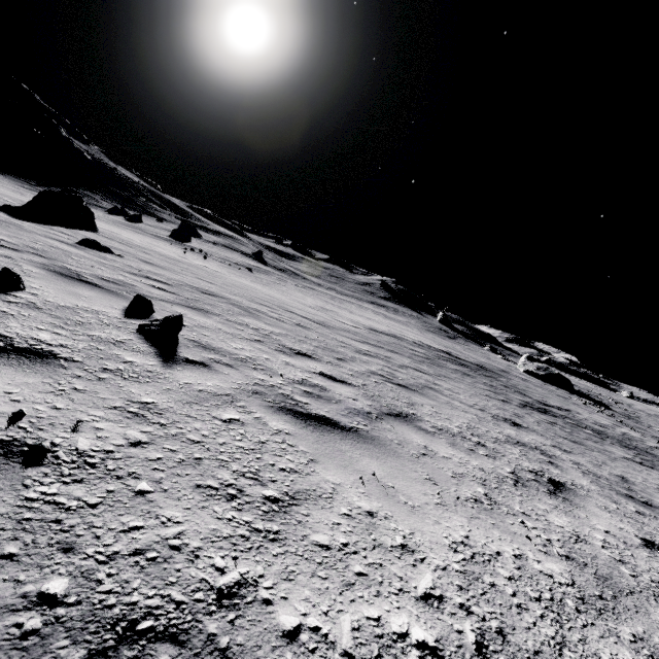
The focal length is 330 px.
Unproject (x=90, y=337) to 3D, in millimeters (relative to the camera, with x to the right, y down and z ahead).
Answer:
(-2099, 68, 2889)

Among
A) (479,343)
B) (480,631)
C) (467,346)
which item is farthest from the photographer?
(479,343)

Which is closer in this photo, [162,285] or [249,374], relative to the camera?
[249,374]

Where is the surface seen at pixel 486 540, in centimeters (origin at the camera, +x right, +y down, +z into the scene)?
(106, 142, 222)

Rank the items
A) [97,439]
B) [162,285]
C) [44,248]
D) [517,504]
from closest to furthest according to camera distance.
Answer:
1. [97,439]
2. [517,504]
3. [44,248]
4. [162,285]

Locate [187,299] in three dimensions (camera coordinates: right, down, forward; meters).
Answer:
(-2.92, -0.63, 6.79)

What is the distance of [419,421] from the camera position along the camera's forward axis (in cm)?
464

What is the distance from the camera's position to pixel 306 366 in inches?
204

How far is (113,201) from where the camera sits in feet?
139

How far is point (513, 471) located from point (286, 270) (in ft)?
165

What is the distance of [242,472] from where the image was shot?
188 cm

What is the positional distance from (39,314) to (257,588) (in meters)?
3.08

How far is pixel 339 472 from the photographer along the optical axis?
2.34 m

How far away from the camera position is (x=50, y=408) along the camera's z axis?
176 cm

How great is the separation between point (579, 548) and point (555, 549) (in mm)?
390

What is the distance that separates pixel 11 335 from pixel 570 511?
5346mm

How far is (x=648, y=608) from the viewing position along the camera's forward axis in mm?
2184

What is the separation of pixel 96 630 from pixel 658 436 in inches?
1445

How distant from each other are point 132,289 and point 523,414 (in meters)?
11.2

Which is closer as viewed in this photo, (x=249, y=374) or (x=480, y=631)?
(x=480, y=631)

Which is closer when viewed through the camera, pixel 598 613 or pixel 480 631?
pixel 480 631

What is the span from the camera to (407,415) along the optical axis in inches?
185

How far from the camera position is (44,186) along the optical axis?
33.6 meters
